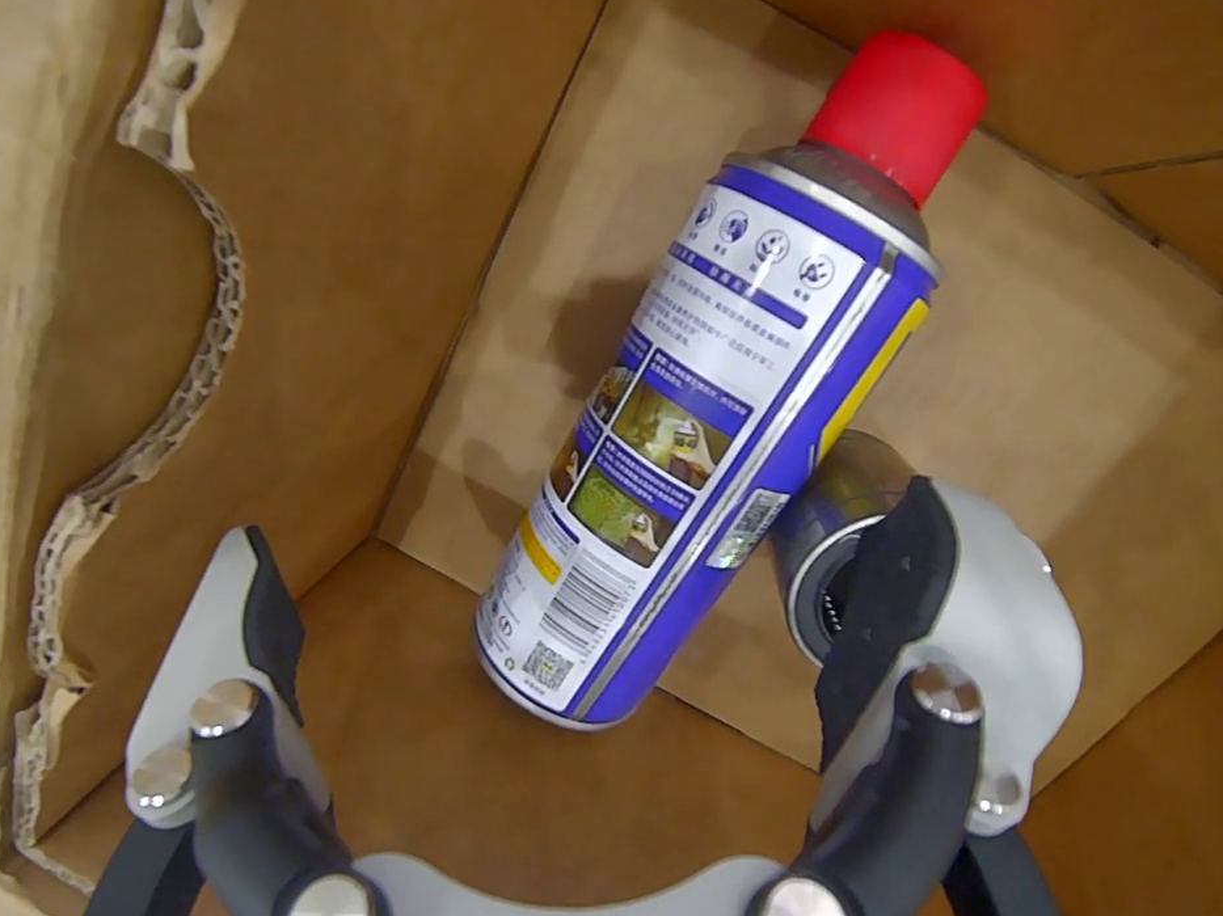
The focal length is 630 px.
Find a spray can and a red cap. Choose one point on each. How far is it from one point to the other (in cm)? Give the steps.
Spray can: at (798, 275), depth ≈ 13.1 cm
Red cap: at (903, 108), depth ≈ 13.3 cm
Difference in the image plane ≈ 4.7 cm
Depth difference = 13.3 - 13.1 = 0.2 cm
Total distance = sqrt(difference in the image plane^2 + depth difference^2) = sqrt(4.7^2 + 0.2^2) = 4.7 cm
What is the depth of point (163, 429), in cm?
9.6
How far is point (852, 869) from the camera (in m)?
0.061
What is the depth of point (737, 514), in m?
0.156
